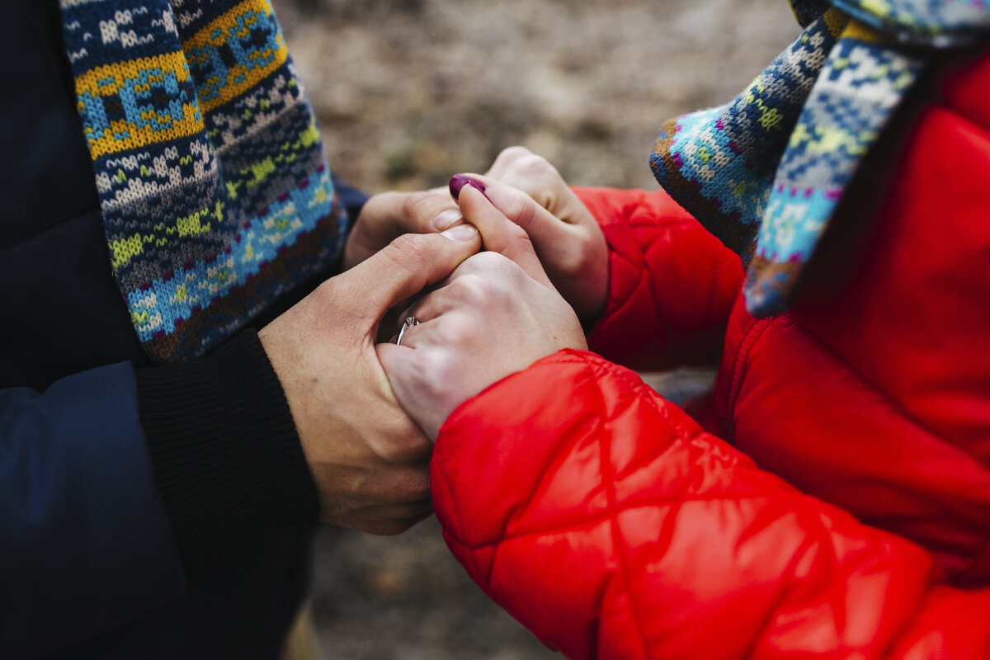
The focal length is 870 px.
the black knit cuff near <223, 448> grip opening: 8.5 centimeters
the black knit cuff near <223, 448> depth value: 40.0 centimeters
